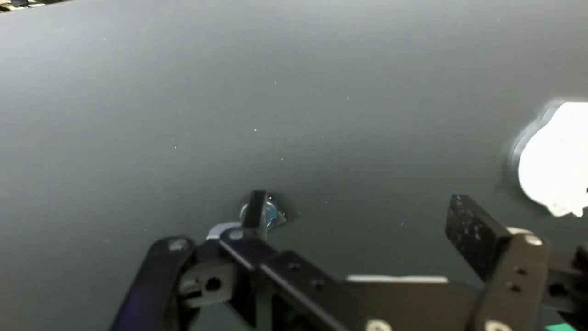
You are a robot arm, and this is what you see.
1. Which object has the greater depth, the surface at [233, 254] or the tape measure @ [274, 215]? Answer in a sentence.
The tape measure @ [274, 215] is the more distant one.
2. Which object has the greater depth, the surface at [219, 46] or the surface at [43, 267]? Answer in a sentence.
The surface at [43, 267] is the more distant one.
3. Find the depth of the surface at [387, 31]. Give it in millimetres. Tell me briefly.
About 479mm.
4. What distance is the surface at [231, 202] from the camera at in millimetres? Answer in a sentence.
The camera is 530mm from the surface at [231, 202].
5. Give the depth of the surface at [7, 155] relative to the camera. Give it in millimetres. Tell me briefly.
Close to 482mm.
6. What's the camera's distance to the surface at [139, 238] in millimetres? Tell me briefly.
Maybe 535mm.
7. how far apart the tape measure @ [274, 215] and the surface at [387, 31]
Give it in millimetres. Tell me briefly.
Roughly 313mm in a straight line.
